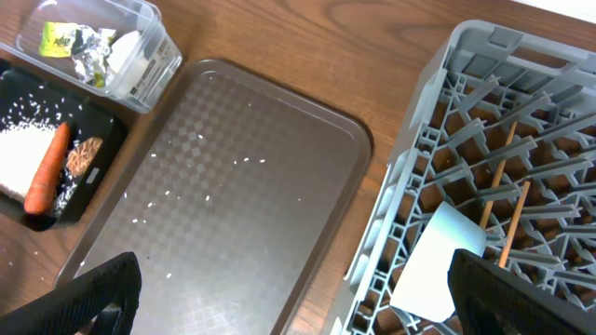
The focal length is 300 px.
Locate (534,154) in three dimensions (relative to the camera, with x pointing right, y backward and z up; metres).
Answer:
(0.305, -0.383, 0.014)

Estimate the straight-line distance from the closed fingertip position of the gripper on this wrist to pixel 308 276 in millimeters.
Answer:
307

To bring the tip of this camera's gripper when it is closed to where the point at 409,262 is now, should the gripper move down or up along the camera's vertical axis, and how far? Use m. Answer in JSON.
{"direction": "down", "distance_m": 0.048}

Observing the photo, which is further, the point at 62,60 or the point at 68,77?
the point at 62,60

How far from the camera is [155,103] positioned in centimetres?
44.7

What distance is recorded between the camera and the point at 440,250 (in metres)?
0.26

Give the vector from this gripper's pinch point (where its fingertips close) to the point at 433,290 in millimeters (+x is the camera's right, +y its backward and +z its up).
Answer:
(118, -160, -71)

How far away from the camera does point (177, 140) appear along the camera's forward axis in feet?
1.43

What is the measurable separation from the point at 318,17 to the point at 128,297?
1.534ft

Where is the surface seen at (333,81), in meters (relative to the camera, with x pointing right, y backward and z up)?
(0.056, -0.437, 0.122)

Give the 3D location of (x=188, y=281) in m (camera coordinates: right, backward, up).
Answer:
(-0.140, -0.394, -0.152)

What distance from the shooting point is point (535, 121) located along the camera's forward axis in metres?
0.38

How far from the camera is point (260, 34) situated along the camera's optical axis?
463 millimetres

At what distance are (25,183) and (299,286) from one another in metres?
0.43

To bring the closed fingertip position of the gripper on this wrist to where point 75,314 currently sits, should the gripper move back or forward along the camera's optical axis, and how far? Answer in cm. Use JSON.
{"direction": "back", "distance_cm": 3.0}

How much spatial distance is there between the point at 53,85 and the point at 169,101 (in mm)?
198

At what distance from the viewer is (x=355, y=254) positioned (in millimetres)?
384

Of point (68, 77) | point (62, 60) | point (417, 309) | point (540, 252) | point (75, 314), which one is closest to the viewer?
point (75, 314)

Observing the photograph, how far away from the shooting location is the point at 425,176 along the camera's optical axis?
38.1cm

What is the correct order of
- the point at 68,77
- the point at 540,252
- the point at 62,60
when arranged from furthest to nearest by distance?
the point at 62,60, the point at 68,77, the point at 540,252

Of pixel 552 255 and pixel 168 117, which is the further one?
pixel 168 117

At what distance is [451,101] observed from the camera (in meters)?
0.40

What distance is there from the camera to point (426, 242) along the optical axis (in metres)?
0.26

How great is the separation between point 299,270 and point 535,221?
0.30m

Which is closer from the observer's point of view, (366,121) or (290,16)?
(366,121)

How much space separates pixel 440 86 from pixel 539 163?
0.19 m

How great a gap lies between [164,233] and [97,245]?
9.7 centimetres
